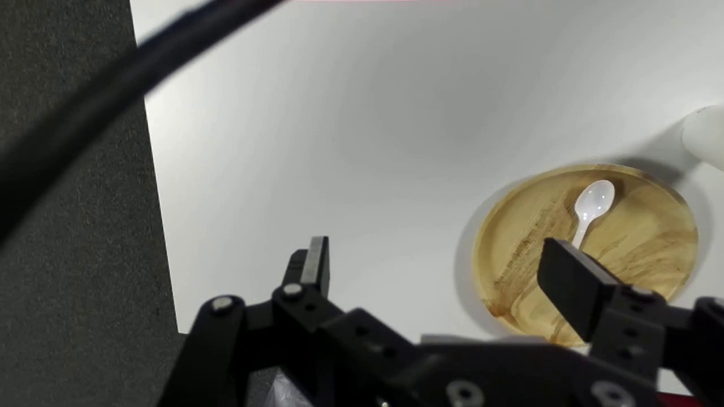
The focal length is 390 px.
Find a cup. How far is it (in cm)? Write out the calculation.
Position in the image: (707, 136)
Edge pixels: (702, 108), (702, 161)
Span in pixels = 161 - 108 = 53 px
Real span ≈ 5.8 cm
Distance = focal length × real span / span in pixels = 390 × 5.8 / 53 = 42.7 cm
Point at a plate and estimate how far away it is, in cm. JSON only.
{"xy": [638, 243], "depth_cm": 48.1}
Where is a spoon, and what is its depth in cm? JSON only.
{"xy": [595, 198], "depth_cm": 46.6}
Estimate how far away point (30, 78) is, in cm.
137.4
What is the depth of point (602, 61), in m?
0.415
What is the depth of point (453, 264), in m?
0.521
